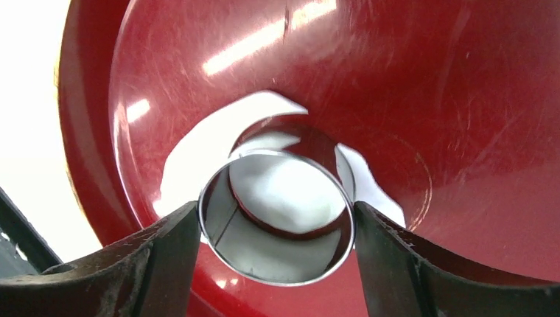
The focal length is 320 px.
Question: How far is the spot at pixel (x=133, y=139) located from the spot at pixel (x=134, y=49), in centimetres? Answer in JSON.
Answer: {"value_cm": 4.9}

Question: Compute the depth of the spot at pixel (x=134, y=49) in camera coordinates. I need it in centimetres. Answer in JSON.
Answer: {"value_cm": 15.3}

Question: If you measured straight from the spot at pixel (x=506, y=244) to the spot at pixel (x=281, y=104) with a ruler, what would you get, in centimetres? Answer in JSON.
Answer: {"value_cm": 12.7}

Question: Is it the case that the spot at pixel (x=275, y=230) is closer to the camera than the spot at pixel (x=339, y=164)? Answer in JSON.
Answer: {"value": false}

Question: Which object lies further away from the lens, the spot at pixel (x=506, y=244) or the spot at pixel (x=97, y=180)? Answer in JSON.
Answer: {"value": "spot at pixel (x=97, y=180)"}

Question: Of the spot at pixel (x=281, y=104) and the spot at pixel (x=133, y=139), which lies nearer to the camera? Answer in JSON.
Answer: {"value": "spot at pixel (x=281, y=104)"}

